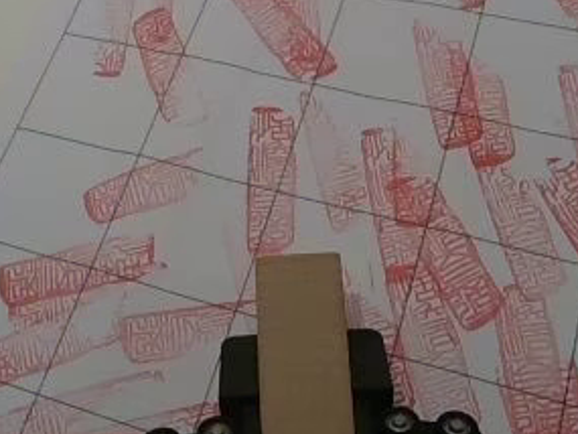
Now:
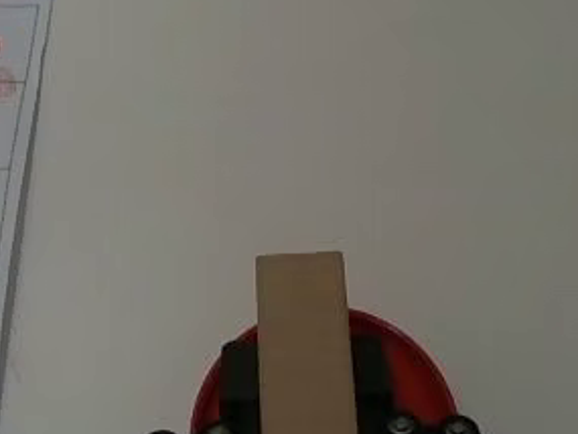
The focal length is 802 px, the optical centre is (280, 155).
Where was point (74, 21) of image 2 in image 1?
out of view
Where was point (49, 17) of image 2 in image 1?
out of view
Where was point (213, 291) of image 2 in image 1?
out of view
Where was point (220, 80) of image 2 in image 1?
out of view
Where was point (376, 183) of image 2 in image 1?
out of view
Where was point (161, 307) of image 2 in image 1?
out of view
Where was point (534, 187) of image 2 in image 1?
out of view
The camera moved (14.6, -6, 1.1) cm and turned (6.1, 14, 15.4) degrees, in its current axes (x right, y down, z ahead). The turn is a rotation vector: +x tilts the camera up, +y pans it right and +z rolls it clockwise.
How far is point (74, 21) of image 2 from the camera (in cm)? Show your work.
In image 1: out of view, so can't triangulate
Depth by eye: about 26.2 cm
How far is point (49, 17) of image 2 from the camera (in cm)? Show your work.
In image 1: out of view, so can't triangulate
Depth by eye: about 26.3 cm
